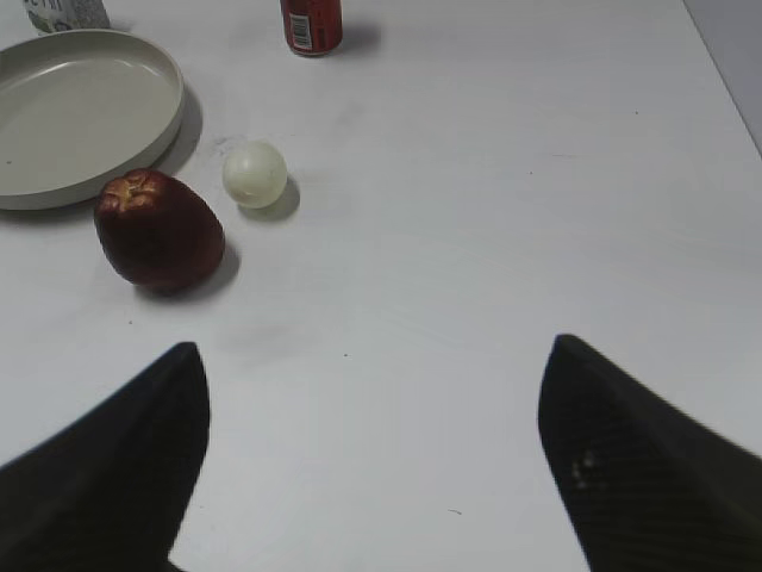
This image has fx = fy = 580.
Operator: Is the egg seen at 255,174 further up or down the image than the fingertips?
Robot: Up
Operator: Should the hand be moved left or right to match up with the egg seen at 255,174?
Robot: Left
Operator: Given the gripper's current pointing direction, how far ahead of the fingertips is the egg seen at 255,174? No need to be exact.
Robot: 30 centimetres
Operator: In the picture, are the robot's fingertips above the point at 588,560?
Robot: Yes
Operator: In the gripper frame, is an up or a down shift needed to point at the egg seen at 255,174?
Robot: Down
